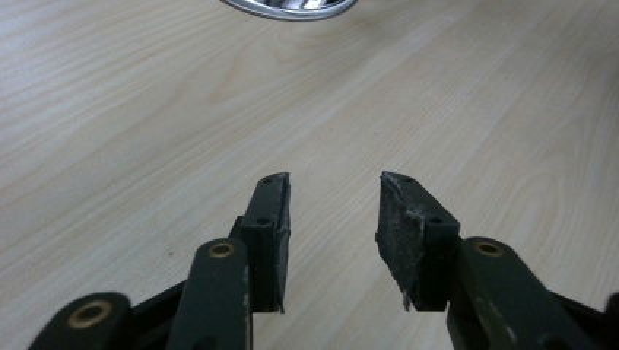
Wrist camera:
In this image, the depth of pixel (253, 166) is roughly seven inches.
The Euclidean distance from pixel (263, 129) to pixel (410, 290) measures five inches.
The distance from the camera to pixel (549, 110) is ten inches.
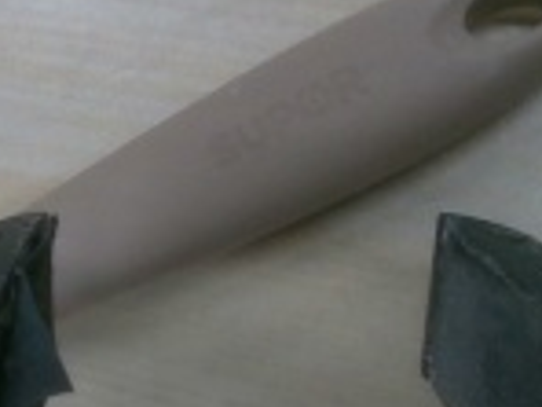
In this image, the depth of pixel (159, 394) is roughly five inches.
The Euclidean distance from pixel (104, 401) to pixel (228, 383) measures one inch.
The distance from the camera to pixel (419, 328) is five inches.
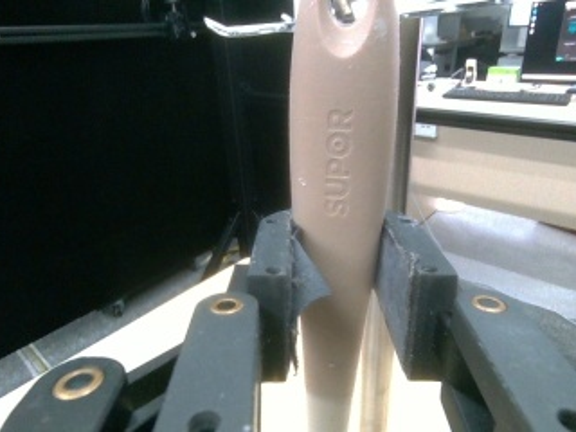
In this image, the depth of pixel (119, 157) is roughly fifty-three inches.
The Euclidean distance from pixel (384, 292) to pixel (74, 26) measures fifty-three inches.
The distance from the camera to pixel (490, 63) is sixty-eight inches.
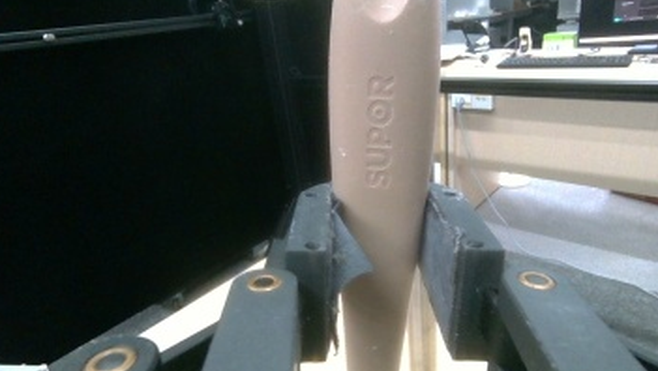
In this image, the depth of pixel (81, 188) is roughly forty-nine inches.
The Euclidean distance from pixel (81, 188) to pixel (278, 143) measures twenty-eight inches.
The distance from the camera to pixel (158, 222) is fifty-seven inches.
